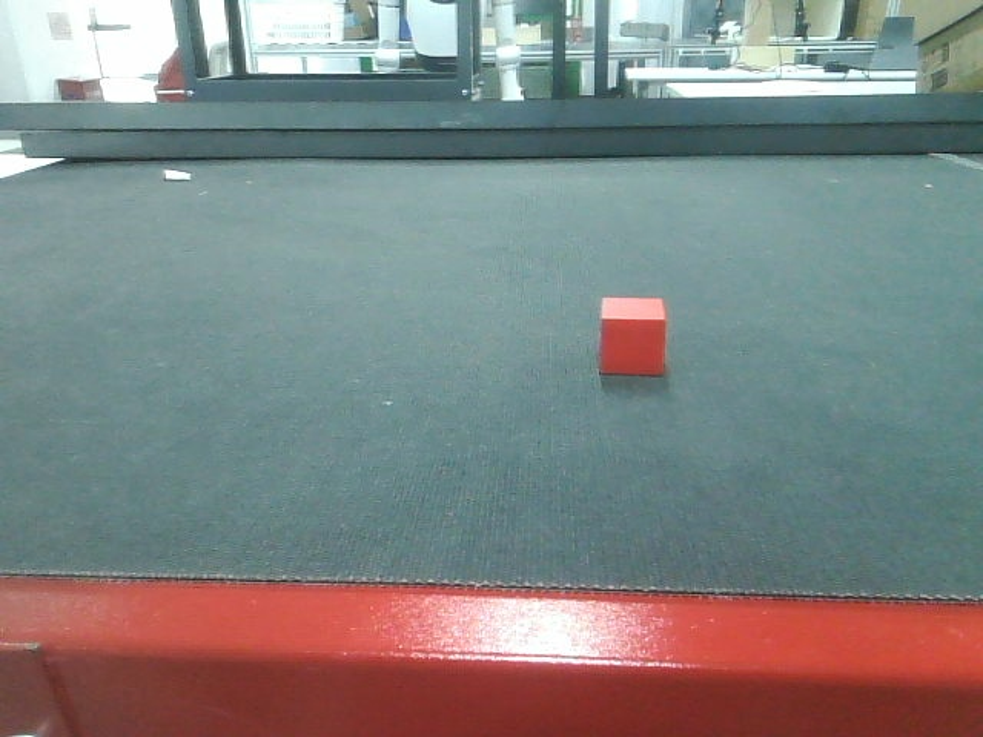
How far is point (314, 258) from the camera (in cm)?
67.3
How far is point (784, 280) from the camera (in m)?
0.582
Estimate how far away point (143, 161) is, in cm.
113.8
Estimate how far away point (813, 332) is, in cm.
48.3
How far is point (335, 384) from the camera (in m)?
0.431
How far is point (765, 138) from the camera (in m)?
1.051
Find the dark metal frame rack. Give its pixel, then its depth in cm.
(464, 85), 182.6 cm
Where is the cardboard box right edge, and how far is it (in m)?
(948, 59), 1.098 m
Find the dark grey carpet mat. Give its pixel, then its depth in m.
(347, 370), 0.450 m
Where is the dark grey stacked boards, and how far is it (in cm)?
(797, 123), 103.7 cm
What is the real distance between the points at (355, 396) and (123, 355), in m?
0.168
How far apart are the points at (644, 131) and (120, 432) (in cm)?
86.0
